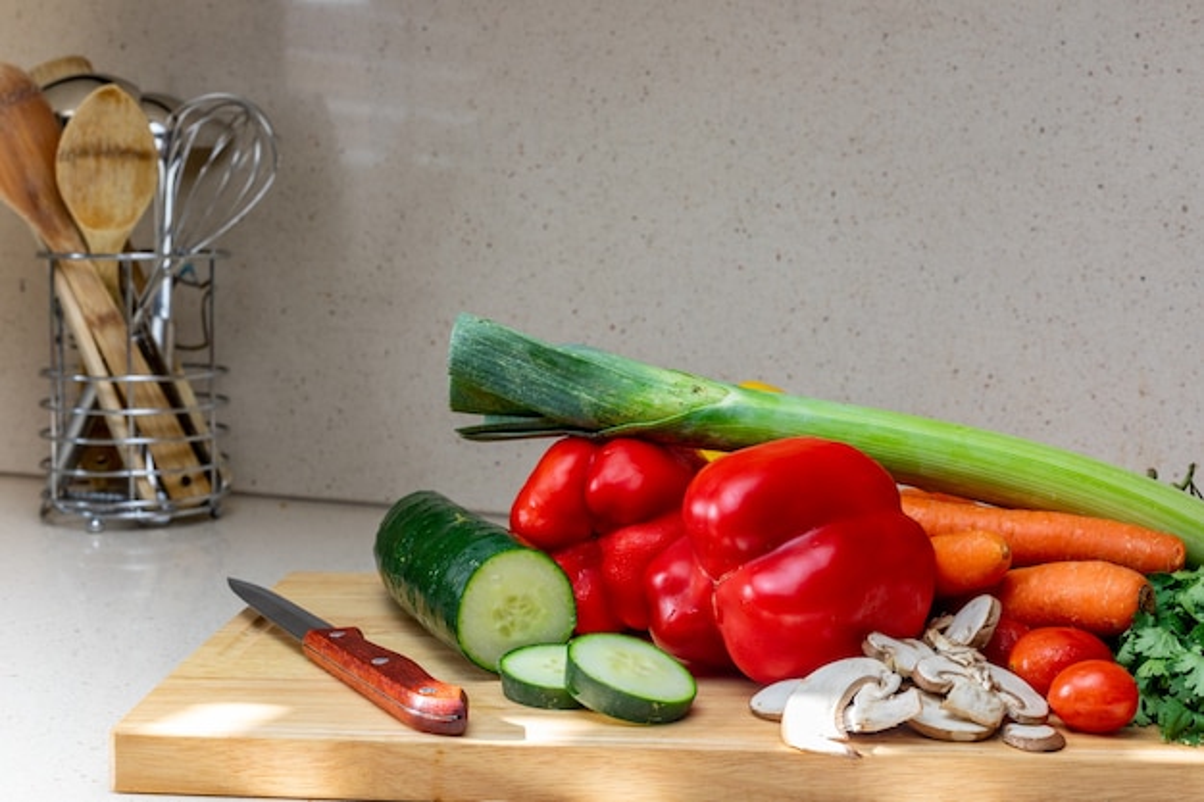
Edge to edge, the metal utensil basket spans 9 cm.
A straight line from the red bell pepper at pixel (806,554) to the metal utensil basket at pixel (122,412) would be 46 cm long.
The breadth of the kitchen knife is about 2 cm.
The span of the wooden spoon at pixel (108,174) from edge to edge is 5 cm.
